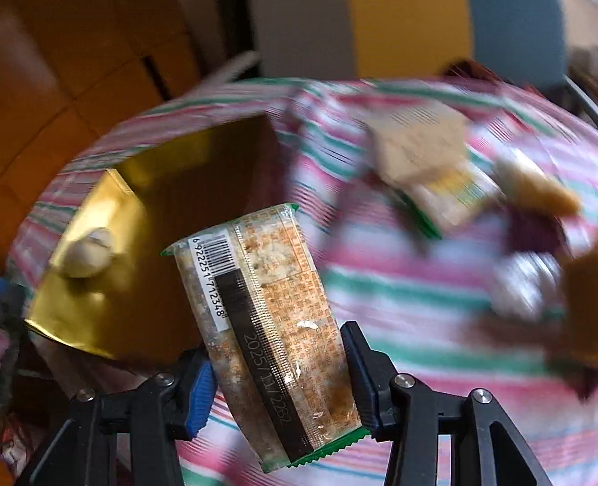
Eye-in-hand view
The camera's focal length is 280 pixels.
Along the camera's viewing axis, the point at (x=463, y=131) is 20.9 cm out.
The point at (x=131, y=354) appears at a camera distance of 19.7 cm.
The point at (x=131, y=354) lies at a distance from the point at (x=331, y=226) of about 21.4 cm.
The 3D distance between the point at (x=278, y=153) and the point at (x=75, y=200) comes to 46.5 cm.
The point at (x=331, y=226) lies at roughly 24.2 cm from the camera.
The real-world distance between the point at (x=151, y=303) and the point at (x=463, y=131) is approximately 33.5 cm.
